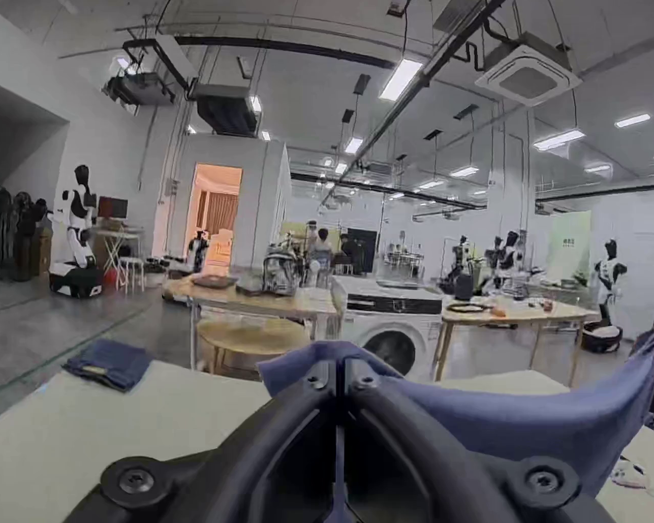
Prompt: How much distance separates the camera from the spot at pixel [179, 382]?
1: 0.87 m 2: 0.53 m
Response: 1

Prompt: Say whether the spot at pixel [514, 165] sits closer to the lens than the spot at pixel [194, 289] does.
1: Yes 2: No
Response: 2

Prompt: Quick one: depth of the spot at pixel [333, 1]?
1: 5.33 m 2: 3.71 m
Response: 2

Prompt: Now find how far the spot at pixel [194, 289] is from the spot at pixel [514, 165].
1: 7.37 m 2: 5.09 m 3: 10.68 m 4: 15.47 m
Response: 1

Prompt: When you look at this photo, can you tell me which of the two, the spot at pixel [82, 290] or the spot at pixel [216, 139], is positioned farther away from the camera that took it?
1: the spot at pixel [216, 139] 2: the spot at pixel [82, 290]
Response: 1

